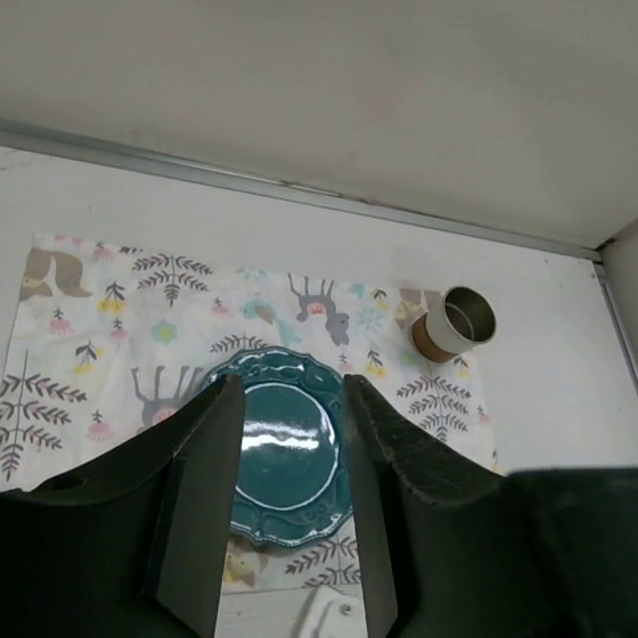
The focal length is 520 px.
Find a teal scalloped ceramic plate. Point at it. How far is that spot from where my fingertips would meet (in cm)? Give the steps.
Where the fingertips would meet: at (290, 383), depth ≈ 14.9 cm
Teal scalloped ceramic plate: at (294, 497), depth ≈ 52.4 cm
Ahead = object depth - fingertip depth = 52.4 - 14.9 = 37.5 cm
Right of the fingertips ≈ -1.1 cm
Down from the fingertips ≈ 15.7 cm
Distance = sqrt(ahead^2 + right^2 + down^2) = sqrt(37.5^2 + (-1.1)^2 + 15.7^2) = 40.7 cm
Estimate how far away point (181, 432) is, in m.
0.10
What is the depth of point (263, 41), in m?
0.52
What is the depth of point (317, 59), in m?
0.55
